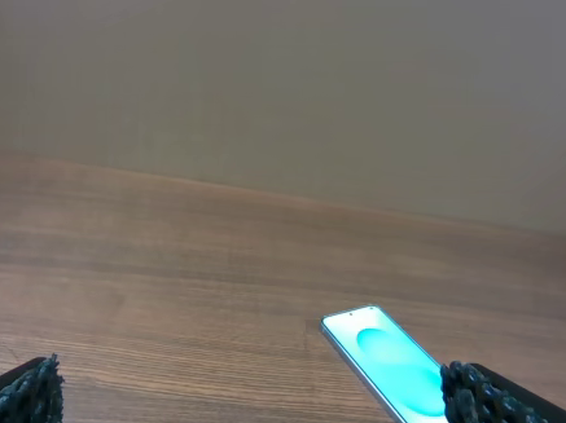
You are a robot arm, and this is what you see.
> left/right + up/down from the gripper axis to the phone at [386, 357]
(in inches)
right: 4.1 inches; down: 6.9 inches
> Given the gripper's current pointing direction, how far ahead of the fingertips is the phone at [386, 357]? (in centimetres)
19.8 centimetres
